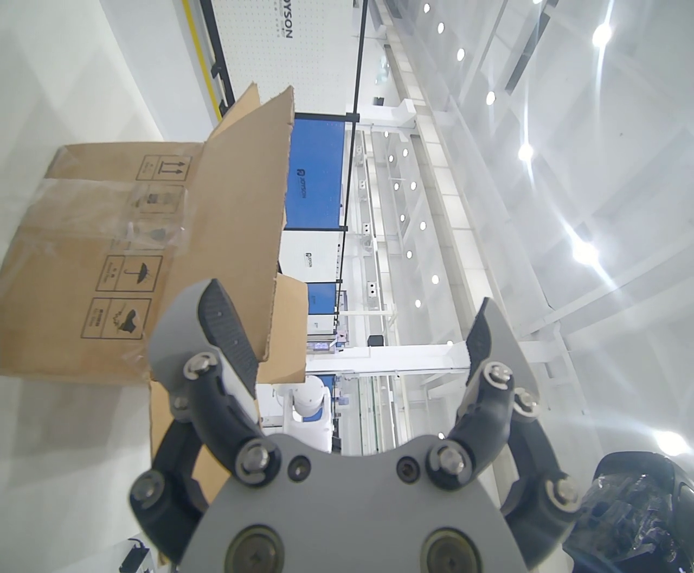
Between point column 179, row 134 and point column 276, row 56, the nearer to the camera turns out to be point column 179, row 134.
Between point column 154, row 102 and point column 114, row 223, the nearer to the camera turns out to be point column 114, row 223.
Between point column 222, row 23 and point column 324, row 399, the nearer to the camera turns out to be point column 324, row 399.
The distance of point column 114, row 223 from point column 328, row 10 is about 224 centimeters.
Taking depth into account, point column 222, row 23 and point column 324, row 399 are 244 centimeters apart.
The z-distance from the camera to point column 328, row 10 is 161 centimeters.
